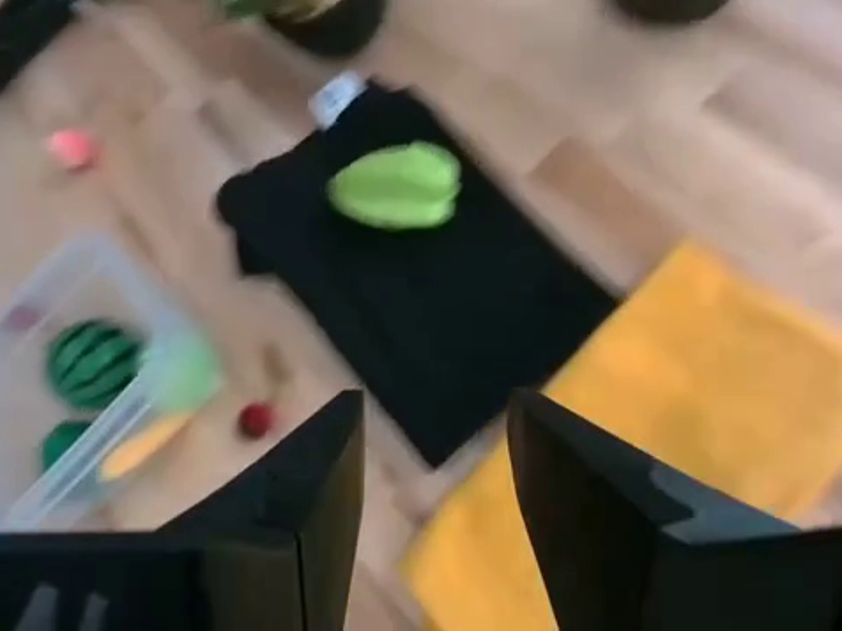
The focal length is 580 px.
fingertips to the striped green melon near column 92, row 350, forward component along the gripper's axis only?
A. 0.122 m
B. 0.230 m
B
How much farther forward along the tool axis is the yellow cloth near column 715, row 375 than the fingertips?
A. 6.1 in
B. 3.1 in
A
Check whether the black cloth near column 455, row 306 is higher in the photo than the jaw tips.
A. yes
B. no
A
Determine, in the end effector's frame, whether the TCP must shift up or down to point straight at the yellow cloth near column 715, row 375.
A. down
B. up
A
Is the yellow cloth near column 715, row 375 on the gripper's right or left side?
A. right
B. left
A
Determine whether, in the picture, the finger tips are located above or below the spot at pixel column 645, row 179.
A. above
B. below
B
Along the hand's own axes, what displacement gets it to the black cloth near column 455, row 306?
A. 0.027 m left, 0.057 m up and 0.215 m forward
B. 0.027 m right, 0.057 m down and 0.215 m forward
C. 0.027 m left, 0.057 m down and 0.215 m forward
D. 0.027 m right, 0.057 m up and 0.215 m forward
B
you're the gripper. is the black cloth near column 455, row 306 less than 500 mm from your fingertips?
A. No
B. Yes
B
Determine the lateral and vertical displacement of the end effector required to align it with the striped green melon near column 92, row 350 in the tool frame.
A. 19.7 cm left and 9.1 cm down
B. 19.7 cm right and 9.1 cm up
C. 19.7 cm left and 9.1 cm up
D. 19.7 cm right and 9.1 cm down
A
